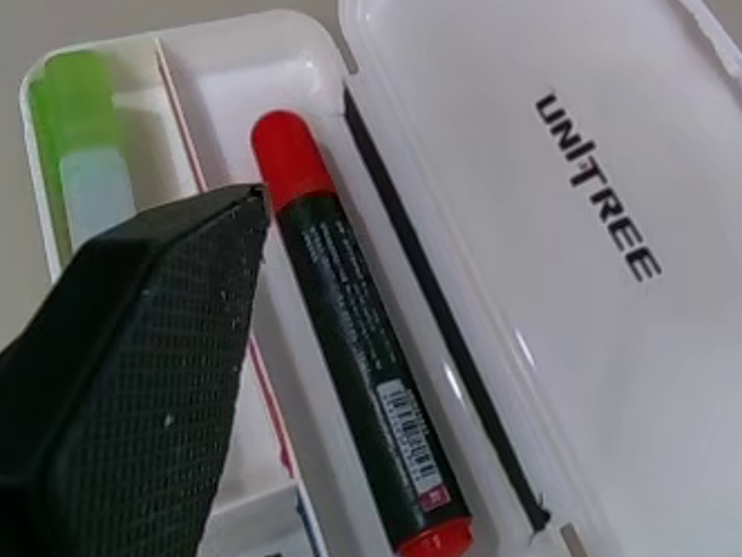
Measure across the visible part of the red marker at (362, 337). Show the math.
Real size ≈ 1.7 cm
Opposite edges: (324, 353), (390, 327)
Size in pixels = √((390 − 324)² + (353 − 327)²) = 71 px
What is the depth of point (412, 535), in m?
0.185
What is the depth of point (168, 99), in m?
0.254
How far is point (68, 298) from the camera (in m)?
0.070
